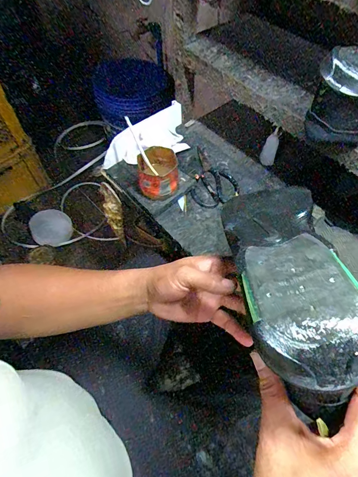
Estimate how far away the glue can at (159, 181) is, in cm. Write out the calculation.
Edge pixels: (158, 146), (158, 200)
Real size ~ 11.1 cm
Size in the image = 200 - 146 = 54 px
Focal length ~ 300 px
Depth = focal length * real size / size in the image = 300 * 11.1 / 54 = 61.7 cm
